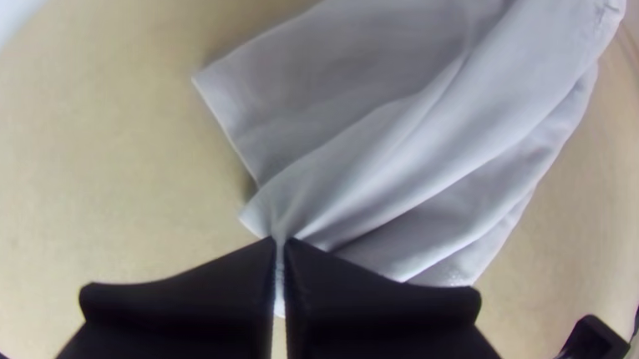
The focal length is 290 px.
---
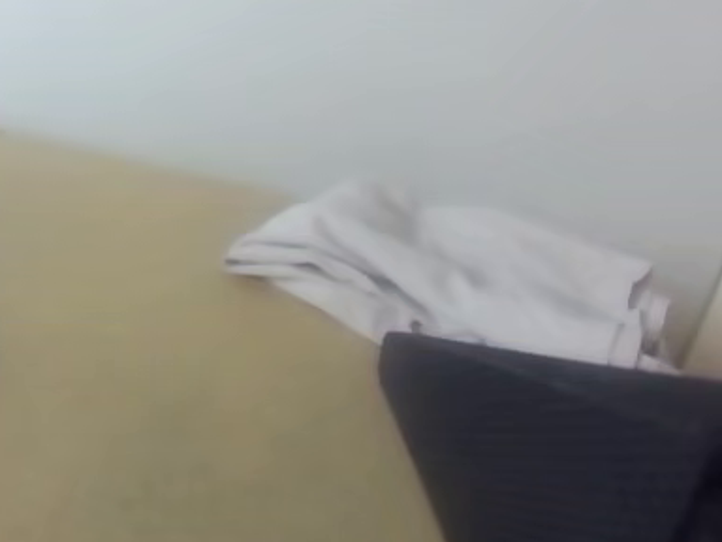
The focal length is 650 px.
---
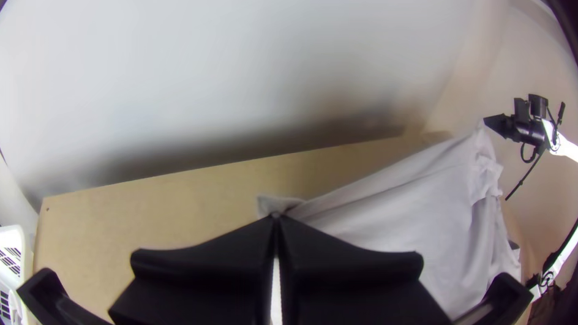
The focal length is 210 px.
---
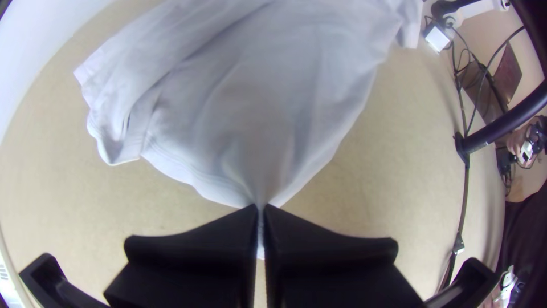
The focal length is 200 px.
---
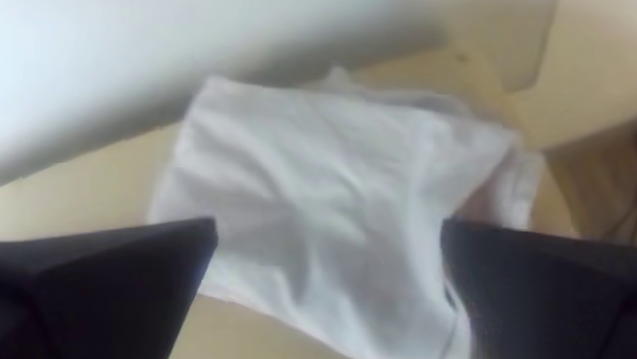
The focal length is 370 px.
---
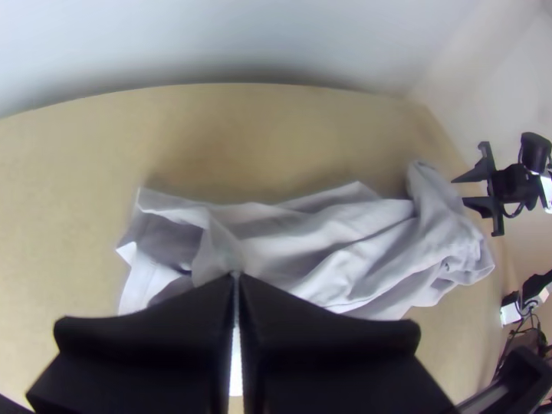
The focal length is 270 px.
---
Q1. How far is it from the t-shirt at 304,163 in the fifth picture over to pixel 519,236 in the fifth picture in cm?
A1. ~18.3 centimeters

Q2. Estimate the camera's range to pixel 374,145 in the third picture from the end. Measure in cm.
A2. ~17.0 centimeters

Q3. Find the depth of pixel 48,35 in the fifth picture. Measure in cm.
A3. ~43.5 centimeters

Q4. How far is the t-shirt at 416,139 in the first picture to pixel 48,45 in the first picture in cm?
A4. ~26.2 centimeters

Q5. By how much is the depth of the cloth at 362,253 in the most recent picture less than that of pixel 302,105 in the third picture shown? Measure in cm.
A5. 33.8 centimeters

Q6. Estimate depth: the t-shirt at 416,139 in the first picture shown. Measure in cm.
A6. ~13.9 centimeters

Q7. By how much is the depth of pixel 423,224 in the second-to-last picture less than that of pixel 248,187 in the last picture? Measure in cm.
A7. 9.4 centimeters

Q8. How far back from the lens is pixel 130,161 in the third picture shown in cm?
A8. ~43.7 centimeters

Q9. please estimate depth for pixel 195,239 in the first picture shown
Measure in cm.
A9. ~12.2 centimeters

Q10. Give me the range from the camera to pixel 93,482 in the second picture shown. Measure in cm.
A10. ~23.4 centimeters

